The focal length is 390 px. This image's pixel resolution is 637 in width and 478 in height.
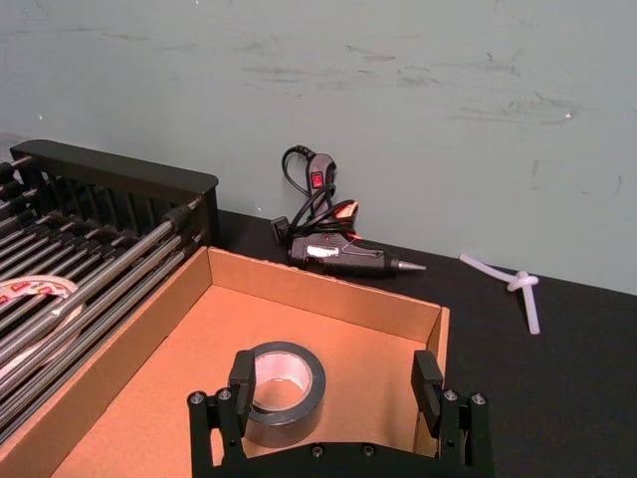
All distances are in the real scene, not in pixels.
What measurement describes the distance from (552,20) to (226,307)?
317 mm

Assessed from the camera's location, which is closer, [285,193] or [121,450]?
[121,450]

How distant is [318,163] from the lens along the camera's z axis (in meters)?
0.36

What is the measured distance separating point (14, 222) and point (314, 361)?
330mm

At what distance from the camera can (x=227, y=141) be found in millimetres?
404

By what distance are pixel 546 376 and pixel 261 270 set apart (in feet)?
0.75

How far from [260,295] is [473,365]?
0.580 ft

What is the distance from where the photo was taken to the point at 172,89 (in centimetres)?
39.1

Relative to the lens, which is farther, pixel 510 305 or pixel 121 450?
pixel 510 305

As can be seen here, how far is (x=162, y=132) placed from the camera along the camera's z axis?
426 millimetres

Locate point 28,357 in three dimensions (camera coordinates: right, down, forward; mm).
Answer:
(-150, 58, 199)

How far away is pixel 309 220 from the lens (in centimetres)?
36.0

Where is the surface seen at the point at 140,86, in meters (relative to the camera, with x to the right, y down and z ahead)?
(-0.187, -0.165, 0.403)

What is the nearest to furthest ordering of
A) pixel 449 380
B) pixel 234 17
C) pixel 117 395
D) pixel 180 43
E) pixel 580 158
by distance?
pixel 117 395
pixel 449 380
pixel 580 158
pixel 234 17
pixel 180 43

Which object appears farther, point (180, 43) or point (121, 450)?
point (180, 43)

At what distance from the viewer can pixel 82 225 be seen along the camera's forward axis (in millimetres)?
387

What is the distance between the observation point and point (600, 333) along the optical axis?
1.036ft

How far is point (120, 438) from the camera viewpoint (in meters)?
0.23

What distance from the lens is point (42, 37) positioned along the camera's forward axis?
41.4 centimetres

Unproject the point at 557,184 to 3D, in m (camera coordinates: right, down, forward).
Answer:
(0.193, -0.049, 0.316)

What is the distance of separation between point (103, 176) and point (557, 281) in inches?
16.66

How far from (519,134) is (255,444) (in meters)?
0.29

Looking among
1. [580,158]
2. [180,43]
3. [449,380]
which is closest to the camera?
[449,380]
